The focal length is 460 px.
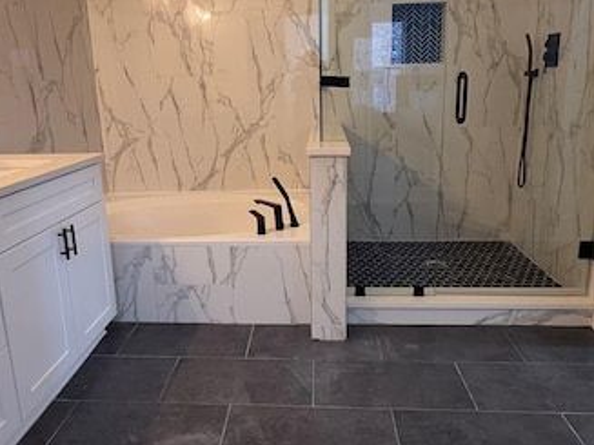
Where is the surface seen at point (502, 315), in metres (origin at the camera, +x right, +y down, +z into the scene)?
(1.00, 0.44, 2.38)

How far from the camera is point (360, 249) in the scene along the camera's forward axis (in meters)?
3.24

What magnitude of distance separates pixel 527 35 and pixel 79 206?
288cm

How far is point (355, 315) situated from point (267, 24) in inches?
77.0

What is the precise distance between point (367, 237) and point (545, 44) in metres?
1.66

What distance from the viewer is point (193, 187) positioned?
3.34 m

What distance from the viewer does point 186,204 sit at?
3168 mm

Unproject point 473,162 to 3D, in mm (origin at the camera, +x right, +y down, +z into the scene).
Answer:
(1222, -437, 3279)

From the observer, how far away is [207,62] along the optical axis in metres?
3.08

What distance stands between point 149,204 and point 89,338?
4.09 feet

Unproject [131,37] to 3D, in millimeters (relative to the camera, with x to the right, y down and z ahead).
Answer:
(-1139, -1280, 3033)

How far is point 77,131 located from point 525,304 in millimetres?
2761

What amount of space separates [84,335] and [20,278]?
0.54m

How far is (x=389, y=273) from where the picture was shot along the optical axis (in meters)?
2.75

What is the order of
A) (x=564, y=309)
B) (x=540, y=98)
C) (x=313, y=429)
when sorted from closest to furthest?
1. (x=313, y=429)
2. (x=564, y=309)
3. (x=540, y=98)

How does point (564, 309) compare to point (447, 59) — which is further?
point (447, 59)

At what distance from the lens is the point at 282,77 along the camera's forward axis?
10.2 feet

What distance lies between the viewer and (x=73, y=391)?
6.26 feet

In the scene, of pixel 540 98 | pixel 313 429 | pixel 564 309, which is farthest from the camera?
pixel 540 98

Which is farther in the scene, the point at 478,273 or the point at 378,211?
the point at 378,211

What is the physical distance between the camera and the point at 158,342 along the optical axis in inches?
89.1

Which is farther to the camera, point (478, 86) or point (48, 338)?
point (478, 86)

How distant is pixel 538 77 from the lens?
2.92m
